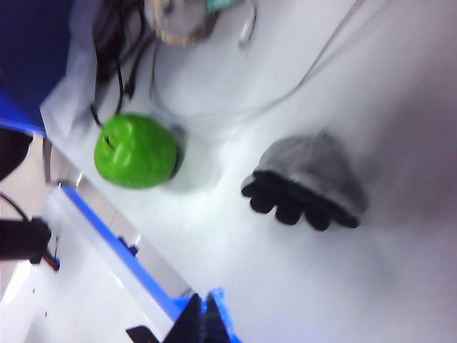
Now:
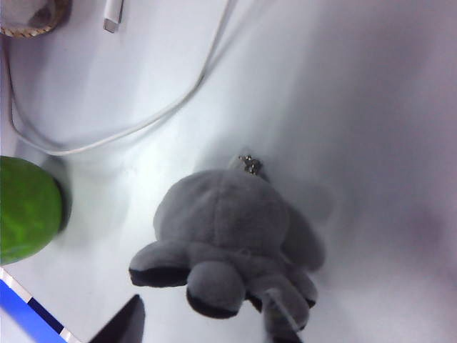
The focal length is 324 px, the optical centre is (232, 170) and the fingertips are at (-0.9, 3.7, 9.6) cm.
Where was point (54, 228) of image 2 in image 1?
[170, 173]
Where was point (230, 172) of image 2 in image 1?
[314, 137]
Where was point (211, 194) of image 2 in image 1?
[304, 144]
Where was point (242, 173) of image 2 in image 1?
[322, 140]
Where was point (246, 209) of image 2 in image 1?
[324, 156]
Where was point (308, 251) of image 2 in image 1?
[358, 200]
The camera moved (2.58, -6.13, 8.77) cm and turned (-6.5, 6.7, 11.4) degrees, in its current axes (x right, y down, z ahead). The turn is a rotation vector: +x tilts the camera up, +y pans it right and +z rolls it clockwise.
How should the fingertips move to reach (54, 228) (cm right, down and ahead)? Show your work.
Match in image 1: (170, 173)
Lens distortion: small
Corrected for the turn = (170, 173) rotated by (6.5, -6.7, -11.4) degrees = (128, 152)
Shift in y = 152 - 228 = -76 px
Pixels from centre = 152 - 170 = -18 px
Depth = (focal length · move down - pixels from centre · move ahead) / shift = (324 · (-6.13) - (-18) · 8.77) / (-76) = (-1986.12 - (-157.86)) / (-76) = -1828.26 / (-76) = 24.1 cm
Right of the camera = (x - centre x) · depth / focal length = (54 - 232) · 24.1 / 324 = -13.2 cm
Down from the camera = (y - centre y) · depth / focal length = (228 - 170) · 24.1 / 324 = 4.3 cm
From the fingertips = (right, down, depth) - fingertips = (-13.2, 4.3, 24.1) - (-0.9, 3.7, 9.6) = (-12.3, 0.6, 14.5) cm
Would closing now pinch that exact spot? no
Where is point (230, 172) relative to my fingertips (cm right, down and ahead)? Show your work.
Match in image 1: (314, 137)
Lens distortion: small
Corrected for the turn = (314, 137) rotated by (6.5, -6.7, -11.4) degrees = (264, 89)
Shift in y = 89 - 172 = -83 px
Pixels from centre = 89 - 170 = -81 px
Depth = (focal length · move down - pixels from centre · move ahead) / shift = (324 · (-6.13) - (-81) · 8.77) / (-83) = (-1986.12 - (-710.37)) / (-83) = -1275.75 / (-83) = 15.4 cm
Right of the camera = (x - centre x) · depth / focal length = (230 - 232) · 15.4 / 324 = -0.1 cm
Down from the camera = (y - centre y) · depth / focal length = (172 - 170) · 15.4 / 324 = 0.1 cm
From the fingertips = (right, down, depth) - fingertips = (-0.1, 0.1, 15.4) - (-0.9, 3.7, 9.6) = (0.8, -3.6, 5.8) cm
Would closing now pinch that exact spot? no
